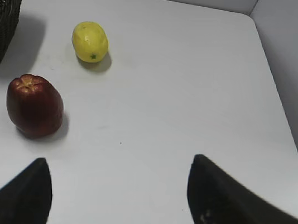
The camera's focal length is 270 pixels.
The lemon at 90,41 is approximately 63 millimeters in width.
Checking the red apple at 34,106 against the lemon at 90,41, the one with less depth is the red apple.
